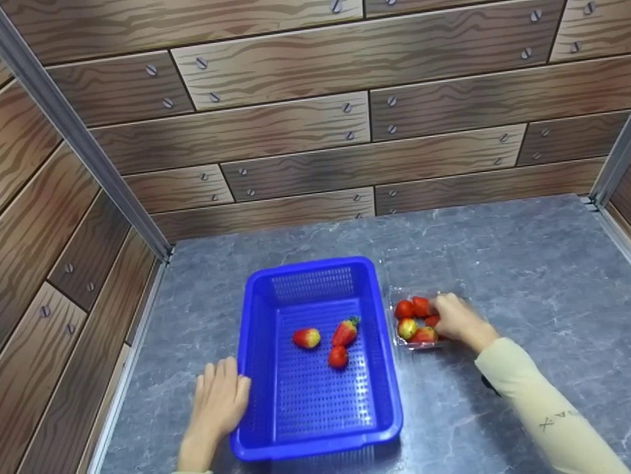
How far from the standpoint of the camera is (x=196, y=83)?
0.698m

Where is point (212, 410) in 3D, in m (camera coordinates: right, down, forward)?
(-0.155, 0.262, 0.560)

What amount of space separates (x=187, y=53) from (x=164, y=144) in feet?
0.712

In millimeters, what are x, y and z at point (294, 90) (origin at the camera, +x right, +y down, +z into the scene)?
(-42, -291, 707)

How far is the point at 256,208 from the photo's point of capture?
954 millimetres

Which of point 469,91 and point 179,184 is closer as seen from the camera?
point 469,91

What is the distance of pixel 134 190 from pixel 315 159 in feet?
1.466

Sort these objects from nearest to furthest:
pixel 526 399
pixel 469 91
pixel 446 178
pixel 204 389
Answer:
1. pixel 526 399
2. pixel 204 389
3. pixel 469 91
4. pixel 446 178

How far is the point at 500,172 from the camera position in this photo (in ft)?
2.800

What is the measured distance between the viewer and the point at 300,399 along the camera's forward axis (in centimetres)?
68.1

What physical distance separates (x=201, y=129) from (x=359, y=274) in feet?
1.497

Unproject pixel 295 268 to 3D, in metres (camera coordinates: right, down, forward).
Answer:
(-0.041, 0.067, 0.766)

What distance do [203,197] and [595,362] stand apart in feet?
2.988

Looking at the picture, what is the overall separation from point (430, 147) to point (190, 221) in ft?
2.123

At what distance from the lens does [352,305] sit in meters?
0.787

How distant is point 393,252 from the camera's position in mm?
863

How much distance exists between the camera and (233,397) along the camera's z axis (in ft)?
1.890

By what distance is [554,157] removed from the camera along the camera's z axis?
0.824m

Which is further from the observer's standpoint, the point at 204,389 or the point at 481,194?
the point at 481,194

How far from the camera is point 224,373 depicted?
0.619 meters

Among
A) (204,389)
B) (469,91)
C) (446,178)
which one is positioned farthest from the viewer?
(446,178)

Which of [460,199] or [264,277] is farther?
[460,199]

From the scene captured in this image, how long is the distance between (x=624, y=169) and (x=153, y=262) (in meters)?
1.230
